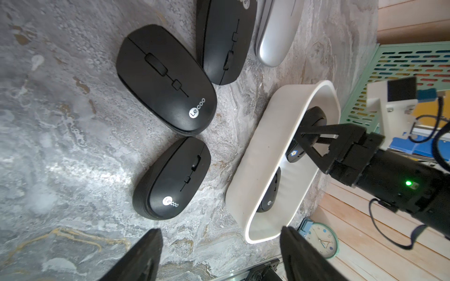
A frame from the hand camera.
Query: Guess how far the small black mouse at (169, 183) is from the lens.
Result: 157 mm.
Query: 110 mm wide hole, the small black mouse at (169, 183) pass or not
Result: Yes.
